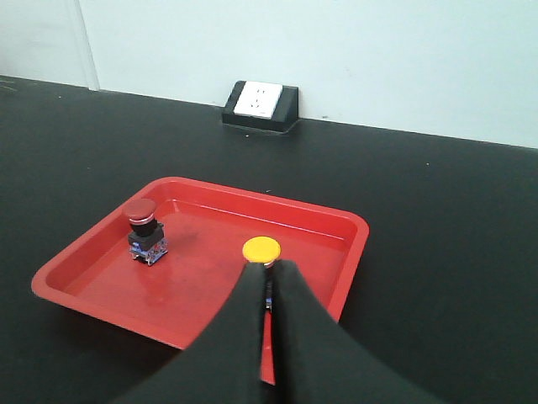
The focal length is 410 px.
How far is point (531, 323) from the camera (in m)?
0.43
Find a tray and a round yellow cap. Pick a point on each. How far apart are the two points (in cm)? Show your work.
Tray: pixel (166, 300), depth ≈ 46.5 cm
Round yellow cap: pixel (262, 248), depth ≈ 42.1 cm
Difference in the image plane ≈ 12.5 cm
Depth difference = 46.5 - 42.1 = 4.4 cm
Total distance = √(difference in the image plane² + depth difference²) = √(12.5² + 4.4²) = 13.3 cm
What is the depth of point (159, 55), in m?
0.99
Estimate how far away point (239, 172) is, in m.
0.71
